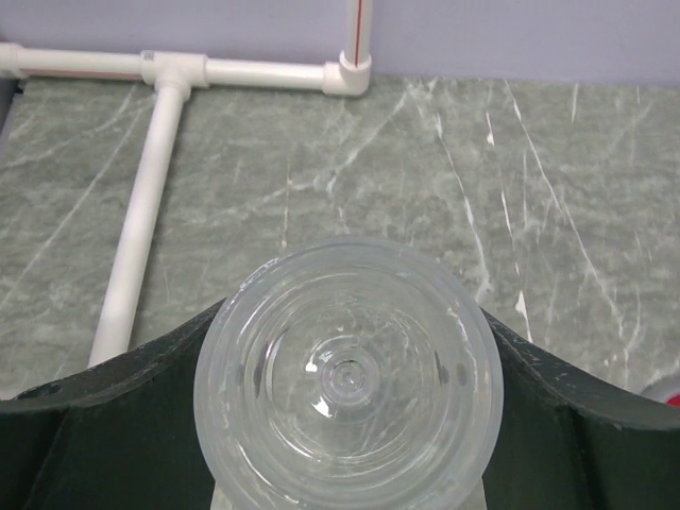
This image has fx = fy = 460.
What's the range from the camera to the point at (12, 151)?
0.476 m
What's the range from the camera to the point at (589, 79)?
0.544 m
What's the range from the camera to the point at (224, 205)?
0.457 m
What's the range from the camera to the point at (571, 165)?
0.493 m
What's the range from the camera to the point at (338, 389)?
0.100 m
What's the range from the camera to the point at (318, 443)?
0.094 m
